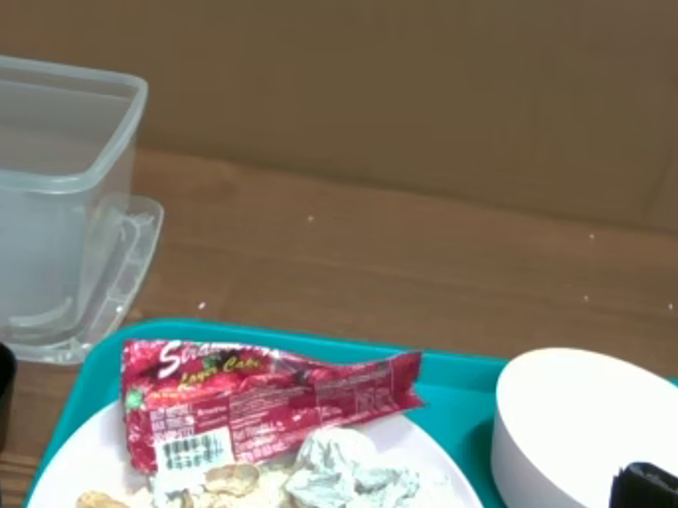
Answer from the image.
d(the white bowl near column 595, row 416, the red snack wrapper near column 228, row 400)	8.0 inches
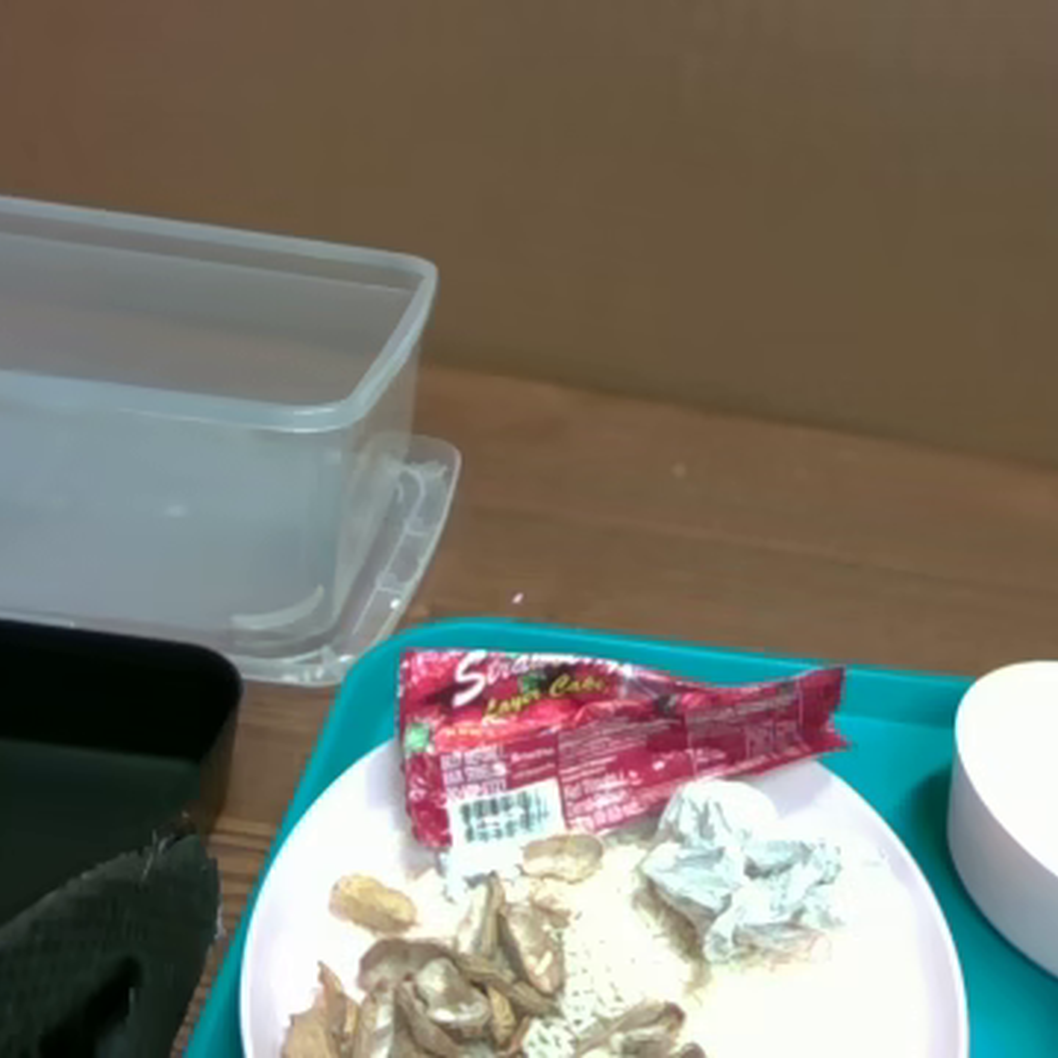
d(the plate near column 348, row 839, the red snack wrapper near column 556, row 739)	2.6 inches
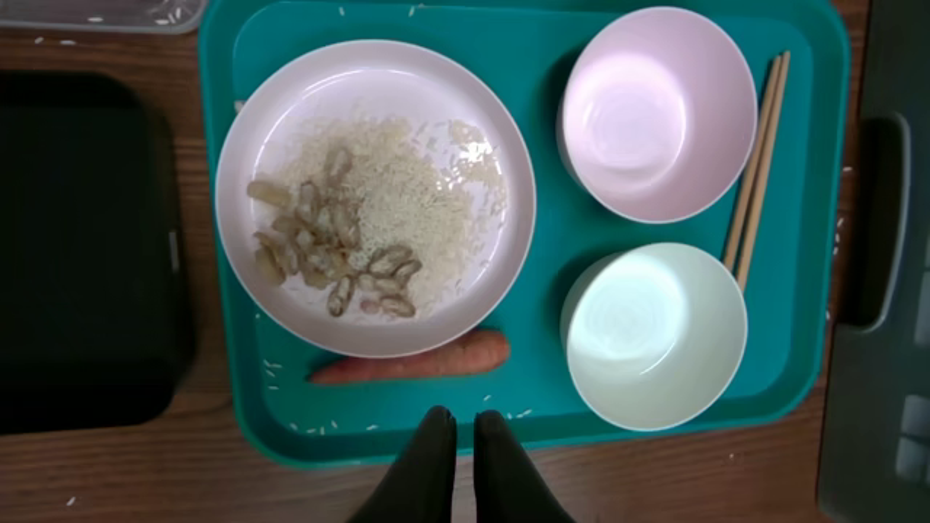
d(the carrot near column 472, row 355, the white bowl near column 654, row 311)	5.4 inches
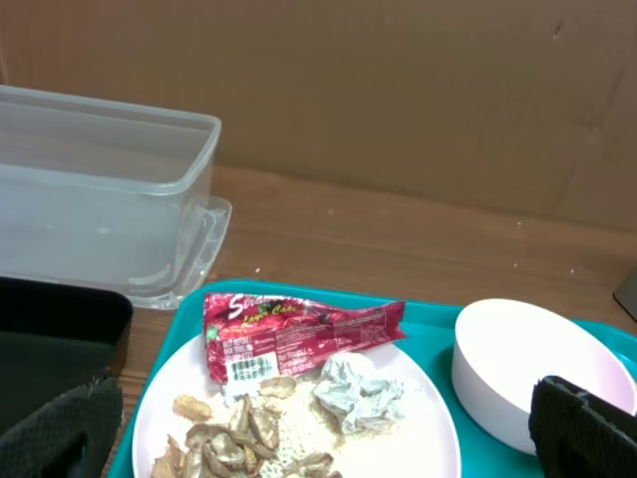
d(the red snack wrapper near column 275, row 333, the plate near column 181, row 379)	2.6 inches
